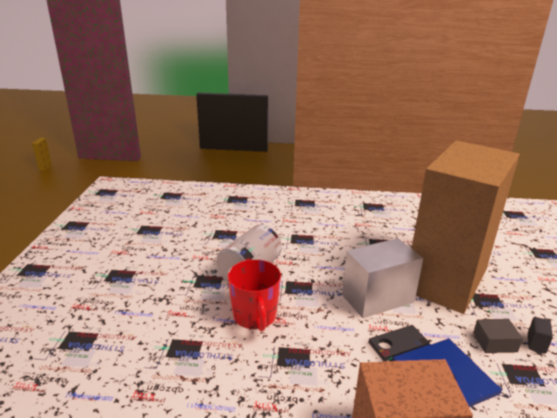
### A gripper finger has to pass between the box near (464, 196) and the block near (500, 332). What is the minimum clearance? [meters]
0.042

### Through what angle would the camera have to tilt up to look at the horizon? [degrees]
28

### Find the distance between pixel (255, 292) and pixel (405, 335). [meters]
0.238

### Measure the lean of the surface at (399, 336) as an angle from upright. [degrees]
90

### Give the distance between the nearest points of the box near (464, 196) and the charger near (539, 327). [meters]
0.093

